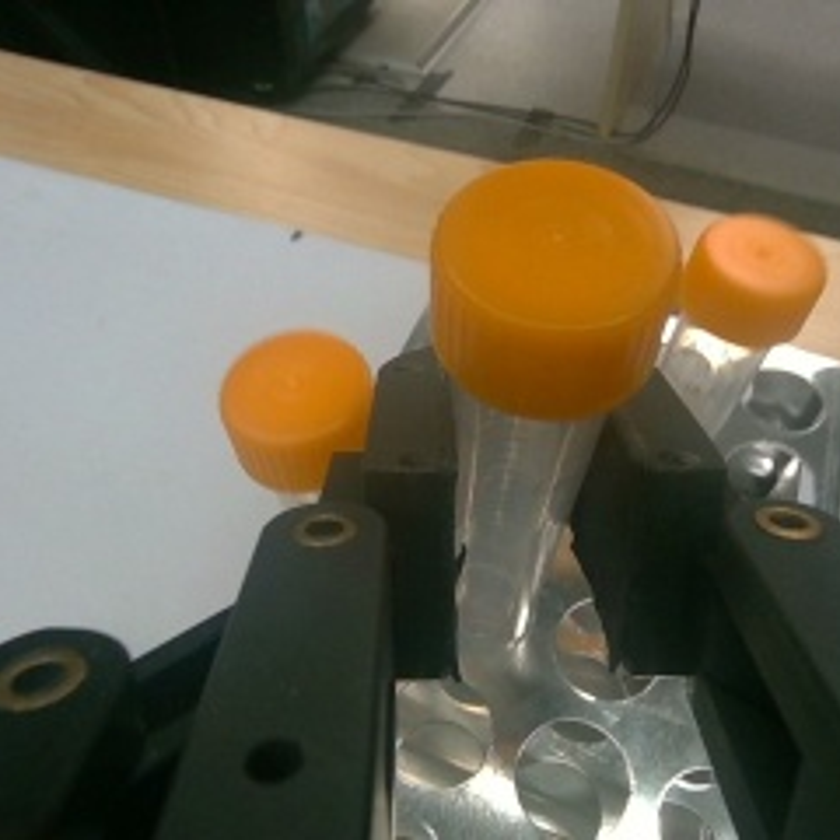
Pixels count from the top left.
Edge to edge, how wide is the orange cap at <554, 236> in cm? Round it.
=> 2 centimetres
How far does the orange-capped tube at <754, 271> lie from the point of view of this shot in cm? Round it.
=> 12 centimetres
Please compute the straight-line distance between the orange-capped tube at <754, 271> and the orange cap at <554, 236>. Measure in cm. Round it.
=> 7 centimetres
